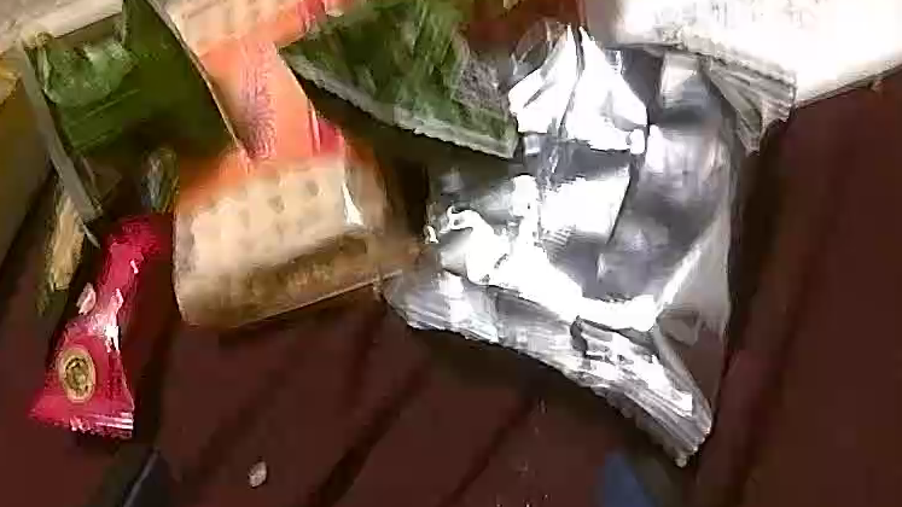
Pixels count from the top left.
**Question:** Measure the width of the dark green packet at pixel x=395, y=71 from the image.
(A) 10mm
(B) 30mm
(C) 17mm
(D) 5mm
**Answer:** B

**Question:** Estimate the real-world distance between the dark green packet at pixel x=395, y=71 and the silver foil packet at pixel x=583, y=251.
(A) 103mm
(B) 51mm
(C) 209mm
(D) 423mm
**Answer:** B

